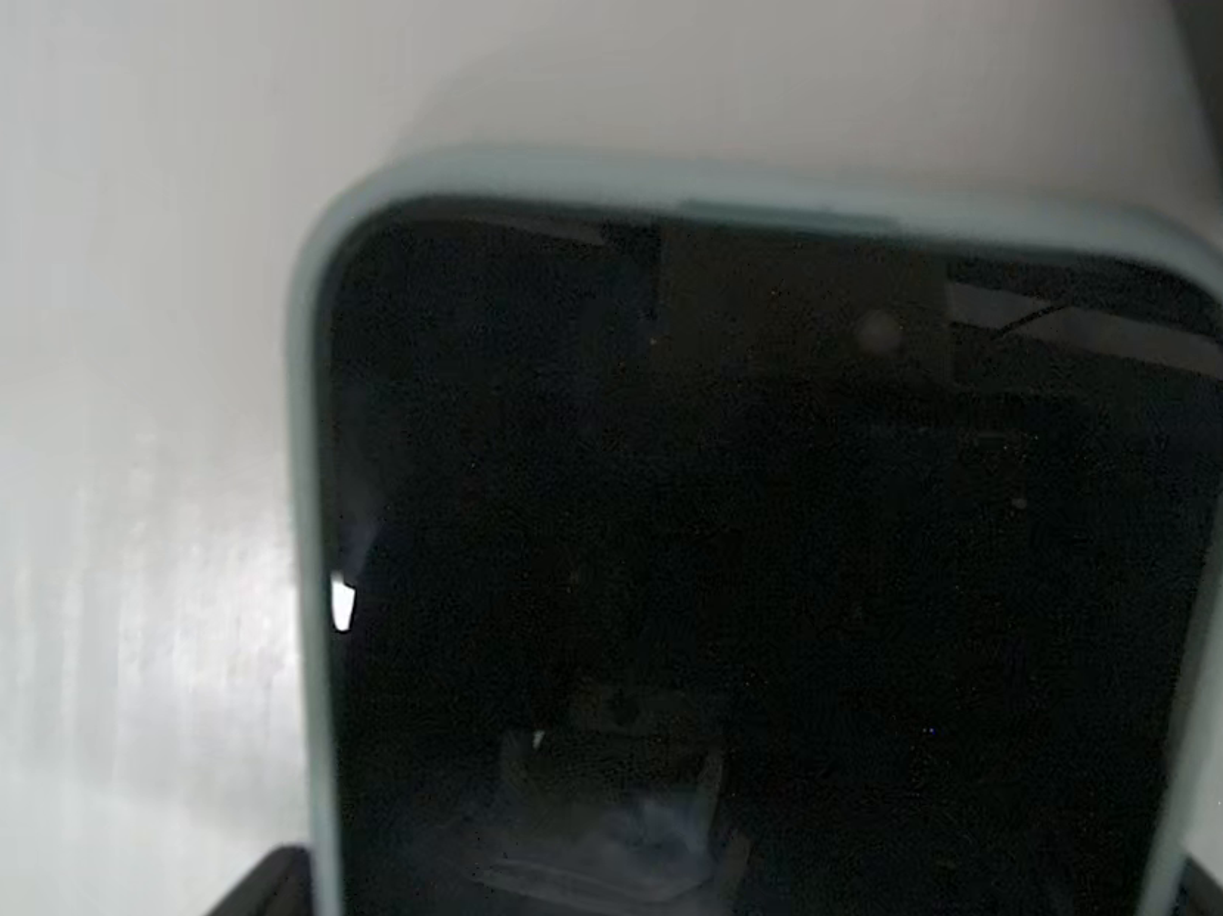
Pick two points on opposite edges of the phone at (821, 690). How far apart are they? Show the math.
Actual size ≈ 7.4 cm
Opposite edges: (306, 690), (1206, 690)
Size in the image = 1206 - 306 = 900 px
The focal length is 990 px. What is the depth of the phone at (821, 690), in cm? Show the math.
Depth = focal length * actual size / size in the image = 990 * 7.4 / 900 = 8.1 cm
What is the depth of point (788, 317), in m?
0.072
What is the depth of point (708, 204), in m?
0.071
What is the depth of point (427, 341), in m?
0.074
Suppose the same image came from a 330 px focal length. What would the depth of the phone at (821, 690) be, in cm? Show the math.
Depth = focal length * actual size / size in the image = 330 * 7.4 / 900 = 2.7 cm
